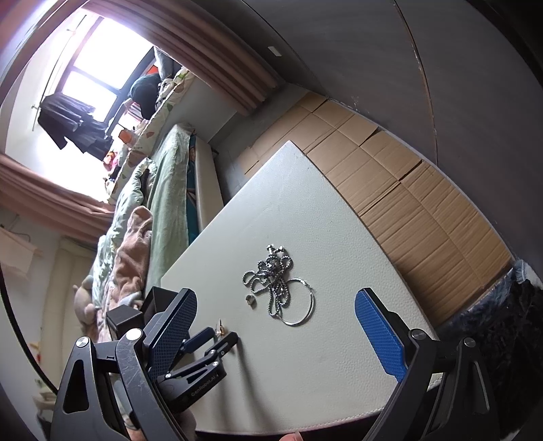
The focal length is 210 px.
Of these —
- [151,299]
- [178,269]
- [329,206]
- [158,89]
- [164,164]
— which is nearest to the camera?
[329,206]

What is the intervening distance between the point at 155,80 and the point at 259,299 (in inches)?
89.00

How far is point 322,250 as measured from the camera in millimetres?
213

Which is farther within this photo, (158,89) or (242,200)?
(158,89)

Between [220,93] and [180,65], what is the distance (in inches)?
20.20

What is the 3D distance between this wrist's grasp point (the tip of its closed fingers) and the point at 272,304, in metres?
0.114

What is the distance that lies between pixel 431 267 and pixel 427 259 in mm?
29

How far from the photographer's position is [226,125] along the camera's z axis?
1586 millimetres

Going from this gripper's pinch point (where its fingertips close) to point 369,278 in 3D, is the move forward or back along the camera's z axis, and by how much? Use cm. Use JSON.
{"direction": "forward", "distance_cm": 3.9}

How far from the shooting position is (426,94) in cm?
31.1

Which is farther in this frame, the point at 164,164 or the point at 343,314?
the point at 164,164

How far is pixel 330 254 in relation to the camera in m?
0.205

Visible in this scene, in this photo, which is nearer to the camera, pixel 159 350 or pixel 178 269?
pixel 159 350

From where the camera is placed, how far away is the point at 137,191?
2.748ft

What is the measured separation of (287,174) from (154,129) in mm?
1671

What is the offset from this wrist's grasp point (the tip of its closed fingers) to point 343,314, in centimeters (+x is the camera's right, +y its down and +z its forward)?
(6.1, 3.8, 4.4)

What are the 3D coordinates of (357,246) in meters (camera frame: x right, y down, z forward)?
(0.079, 0.012, 0.187)

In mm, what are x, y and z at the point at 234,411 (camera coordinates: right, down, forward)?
(-53, 237, 199)

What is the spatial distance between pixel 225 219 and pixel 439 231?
0.575m

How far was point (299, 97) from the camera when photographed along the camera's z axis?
118.8 cm

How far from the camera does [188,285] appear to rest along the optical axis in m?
0.369

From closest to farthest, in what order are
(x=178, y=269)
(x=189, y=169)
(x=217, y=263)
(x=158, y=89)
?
1. (x=217, y=263)
2. (x=178, y=269)
3. (x=189, y=169)
4. (x=158, y=89)

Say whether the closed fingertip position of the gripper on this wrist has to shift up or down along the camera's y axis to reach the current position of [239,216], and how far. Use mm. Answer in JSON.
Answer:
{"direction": "up", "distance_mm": 63}

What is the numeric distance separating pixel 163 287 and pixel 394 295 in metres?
0.483

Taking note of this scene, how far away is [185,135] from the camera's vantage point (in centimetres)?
127.3

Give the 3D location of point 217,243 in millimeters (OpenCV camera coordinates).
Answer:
(-98, 17, 349)

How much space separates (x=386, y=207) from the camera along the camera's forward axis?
0.611 m
